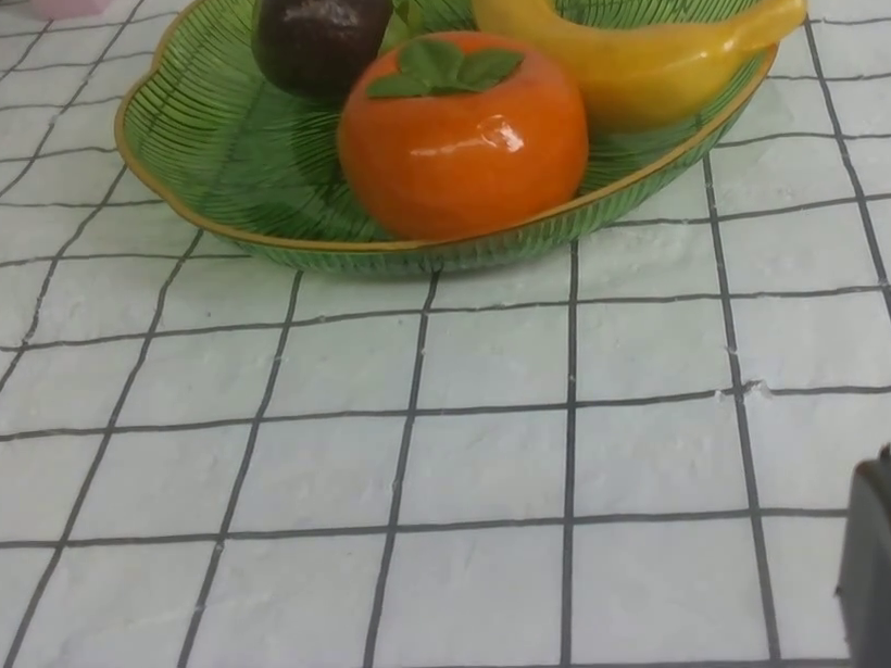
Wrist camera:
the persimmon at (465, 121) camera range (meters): 0.292
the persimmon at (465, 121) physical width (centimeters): 7.9
